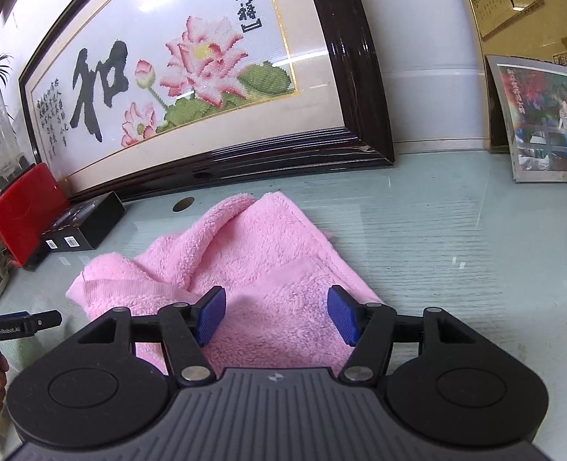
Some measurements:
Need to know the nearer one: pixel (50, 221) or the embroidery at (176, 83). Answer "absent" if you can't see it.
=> The embroidery at (176, 83).
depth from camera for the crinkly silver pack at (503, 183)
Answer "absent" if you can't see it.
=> absent
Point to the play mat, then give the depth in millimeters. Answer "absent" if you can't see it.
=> absent
